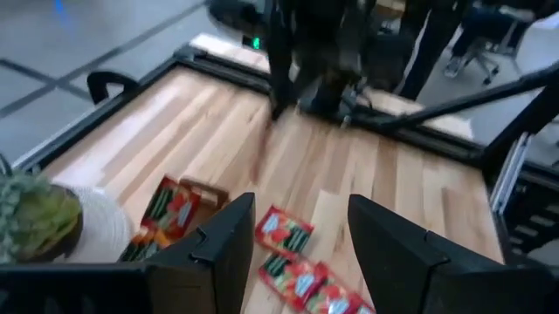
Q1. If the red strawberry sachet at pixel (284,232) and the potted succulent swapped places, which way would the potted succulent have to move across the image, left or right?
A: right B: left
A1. A

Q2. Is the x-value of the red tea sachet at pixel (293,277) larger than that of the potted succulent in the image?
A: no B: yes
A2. B

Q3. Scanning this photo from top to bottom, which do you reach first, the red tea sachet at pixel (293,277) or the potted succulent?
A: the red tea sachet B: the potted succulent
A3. B

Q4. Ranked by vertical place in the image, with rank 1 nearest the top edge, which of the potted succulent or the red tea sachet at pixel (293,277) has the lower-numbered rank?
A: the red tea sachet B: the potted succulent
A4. B

